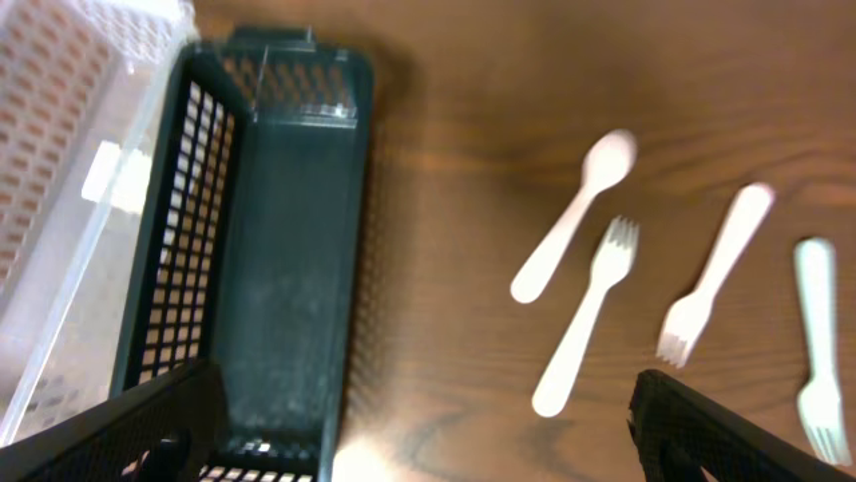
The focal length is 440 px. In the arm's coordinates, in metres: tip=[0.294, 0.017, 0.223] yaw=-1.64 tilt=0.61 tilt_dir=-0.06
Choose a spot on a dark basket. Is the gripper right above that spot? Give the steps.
Dark basket: at (242, 276)
Going straight down, the gripper lands at: (428, 342)
Offset right in the picture ~ -0.144 m
Offset up in the picture ~ 0.050 m
Picture right, in the arm's axes = (cos(yaw), sin(yaw)) = (cos(-1.64), sin(-1.64)) = (-0.069, -0.998)
Picture up, in the arm's axes = (-sin(yaw), cos(yaw)) = (0.998, -0.069)
Move = offset right * picture right + offset up * picture up = -0.144 * (-0.069, -0.998) + 0.050 * (0.998, -0.069) = (0.060, 0.140) m
New position = tip + move = (0.294, 0.017) + (0.060, 0.140) = (0.354, 0.157) m
Length of the move = sqrt(0.060**2 + 0.140**2) = 0.152 m
Lined up (within 0.02 m)? 0.152 >= 0.02, so no
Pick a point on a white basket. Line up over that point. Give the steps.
White basket: at (87, 48)
Going straight down, the gripper lands at: (428, 342)
Offset right in the picture ~ -0.262 m
Offset up in the picture ~ 0.220 m
Picture right, in the arm's axes = (cos(yaw), sin(yaw)) = (cos(-1.64), sin(-1.64)) = (-0.069, -0.998)
Picture up, in the arm's axes = (-sin(yaw), cos(yaw)) = (0.998, -0.069)
Move = offset right * picture right + offset up * picture up = -0.262 * (-0.069, -0.998) + 0.220 * (0.998, -0.069) = (0.238, 0.246) m
New position = tip + move = (0.294, 0.017) + (0.238, 0.246) = (0.532, 0.263) m
Length of the move = sqrt(0.238**2 + 0.246**2) = 0.342 m
Lined up before moving (within 0.02 m)? 0.342 >= 0.02, so no
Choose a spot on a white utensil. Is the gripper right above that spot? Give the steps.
White utensil: at (610, 155)
Going straight down, the gripper lands at: (428, 342)
Offset right in the picture ~ 0.146 m
Offset up in the picture ~ 0.147 m
Picture right, in the arm's axes = (cos(yaw), sin(yaw)) = (cos(-1.64), sin(-1.64)) = (-0.069, -0.998)
Picture up, in the arm's axes = (-sin(yaw), cos(yaw)) = (0.998, -0.069)
Move = offset right * picture right + offset up * picture up = 0.146 * (-0.069, -0.998) + 0.147 * (0.998, -0.069) = (0.137, -0.156) m
New position = tip + move = (0.294, 0.017) + (0.137, -0.156) = (0.431, -0.139) m
Length of the move = sqrt(0.137**2 + (-0.156)**2) = 0.208 m
Lined up (within 0.02 m)? 0.208 >= 0.02, so no
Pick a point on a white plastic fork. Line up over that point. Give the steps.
White plastic fork: at (688, 315)
Going straight down, the gripper lands at: (428, 342)
Offset right in the picture ~ 0.196 m
Offset up in the picture ~ 0.022 m
Picture right, in the arm's axes = (cos(yaw), sin(yaw)) = (cos(-1.64), sin(-1.64)) = (-0.069, -0.998)
Picture up, in the arm's axes = (-sin(yaw), cos(yaw)) = (0.998, -0.069)
Move = offset right * picture right + offset up * picture up = 0.196 * (-0.069, -0.998) + 0.022 * (0.998, -0.069) = (0.008, -0.197) m
New position = tip + move = (0.294, 0.017) + (0.008, -0.197) = (0.302, -0.180) m
Length of the move = sqrt(0.008**2 + (-0.197)**2) = 0.197 m
Lined up before moving (within 0.02 m)? 0.197 >= 0.02, so no
